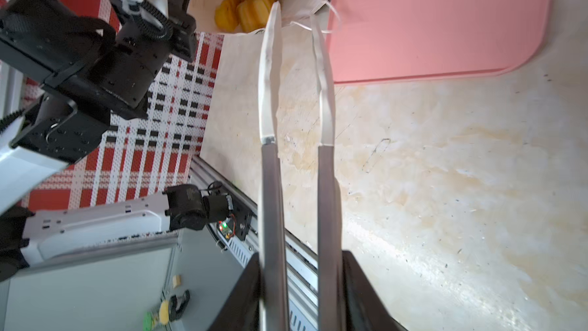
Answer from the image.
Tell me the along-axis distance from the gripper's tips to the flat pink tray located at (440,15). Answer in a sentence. The axial distance from the jaws to the flat pink tray is 24.6 cm.
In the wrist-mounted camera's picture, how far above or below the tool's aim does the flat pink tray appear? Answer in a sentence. In the wrist view, the vertical jog that puts the tool tip in line with the flat pink tray is 9.4 cm up.
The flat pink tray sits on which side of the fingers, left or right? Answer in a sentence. To line up with the flat pink tray, the gripper must shift right.
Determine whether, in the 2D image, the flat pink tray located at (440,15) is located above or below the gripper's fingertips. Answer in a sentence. The flat pink tray located at (440,15) appears above the gripper's fingertips in the 2D image.
